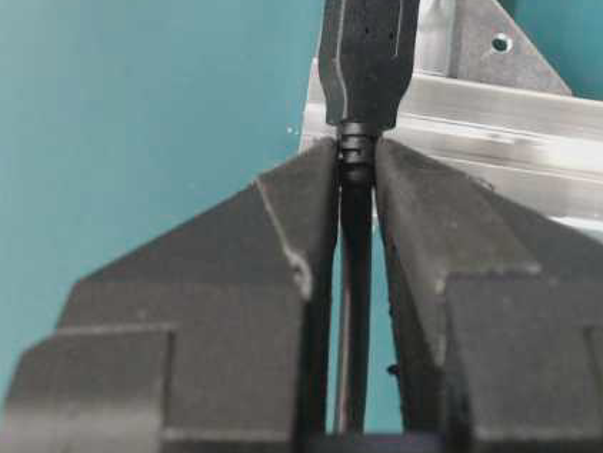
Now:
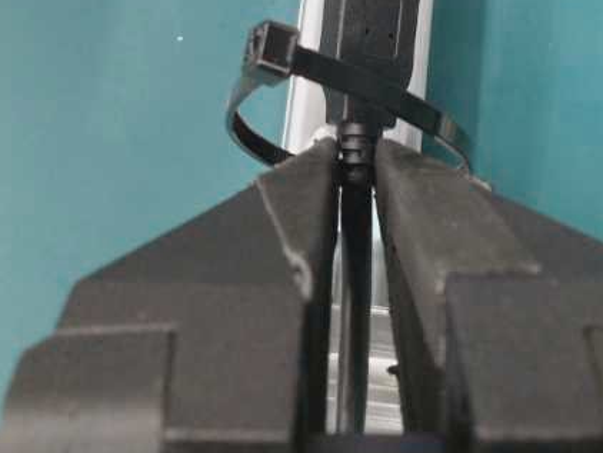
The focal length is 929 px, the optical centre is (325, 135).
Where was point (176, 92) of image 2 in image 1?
out of view
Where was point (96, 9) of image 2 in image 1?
out of view
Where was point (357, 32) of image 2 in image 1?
moved
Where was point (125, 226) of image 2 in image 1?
[187, 24]
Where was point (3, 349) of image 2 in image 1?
[77, 125]
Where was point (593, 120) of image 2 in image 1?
out of view
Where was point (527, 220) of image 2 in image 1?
on the gripper
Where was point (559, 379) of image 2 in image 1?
on the gripper
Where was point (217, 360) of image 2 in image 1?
on the gripper
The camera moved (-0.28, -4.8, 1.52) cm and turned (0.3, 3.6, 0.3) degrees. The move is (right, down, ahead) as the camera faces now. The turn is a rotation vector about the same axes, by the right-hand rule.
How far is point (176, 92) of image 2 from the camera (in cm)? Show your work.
In image 1: out of view, so can't triangulate
Estimated depth ≈ 23.0 cm
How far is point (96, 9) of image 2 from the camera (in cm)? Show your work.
In image 1: out of view, so can't triangulate
Estimated depth ≈ 23.5 cm
